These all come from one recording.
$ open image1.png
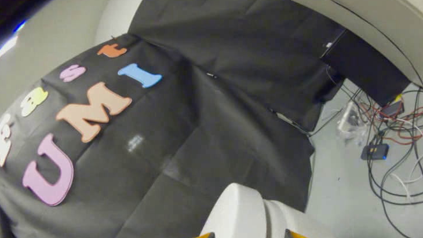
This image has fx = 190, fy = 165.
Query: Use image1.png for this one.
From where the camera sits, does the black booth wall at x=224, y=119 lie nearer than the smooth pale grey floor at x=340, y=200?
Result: No
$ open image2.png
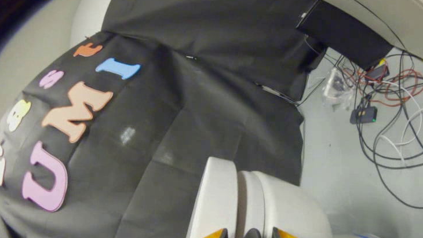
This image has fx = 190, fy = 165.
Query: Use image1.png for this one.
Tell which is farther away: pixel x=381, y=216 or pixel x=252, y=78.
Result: Pixel x=252, y=78
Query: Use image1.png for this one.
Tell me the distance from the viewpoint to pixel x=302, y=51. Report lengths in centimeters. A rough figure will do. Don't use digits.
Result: Ninety-eight centimetres
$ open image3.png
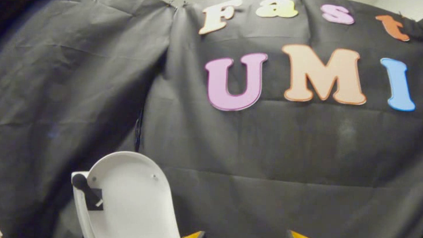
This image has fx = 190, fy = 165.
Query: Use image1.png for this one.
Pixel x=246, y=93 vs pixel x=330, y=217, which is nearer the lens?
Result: Pixel x=330, y=217
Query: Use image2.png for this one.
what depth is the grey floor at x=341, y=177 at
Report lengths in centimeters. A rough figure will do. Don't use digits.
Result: Forty-seven centimetres
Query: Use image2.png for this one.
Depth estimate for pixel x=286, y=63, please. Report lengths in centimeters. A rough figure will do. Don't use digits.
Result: One hundred nine centimetres
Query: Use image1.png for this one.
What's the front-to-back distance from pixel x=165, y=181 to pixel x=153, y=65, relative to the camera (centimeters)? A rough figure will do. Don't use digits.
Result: Forty centimetres
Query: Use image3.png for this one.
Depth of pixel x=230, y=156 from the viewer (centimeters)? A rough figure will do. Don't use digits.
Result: Seventy-seven centimetres
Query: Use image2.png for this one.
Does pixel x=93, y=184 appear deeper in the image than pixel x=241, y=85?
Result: No
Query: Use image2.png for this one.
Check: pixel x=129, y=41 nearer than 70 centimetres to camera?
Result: No
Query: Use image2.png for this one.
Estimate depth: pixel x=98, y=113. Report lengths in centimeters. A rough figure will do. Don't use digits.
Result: Eighty-two centimetres
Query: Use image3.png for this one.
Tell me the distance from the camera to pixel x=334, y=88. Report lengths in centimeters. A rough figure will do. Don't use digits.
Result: Sixty-one centimetres
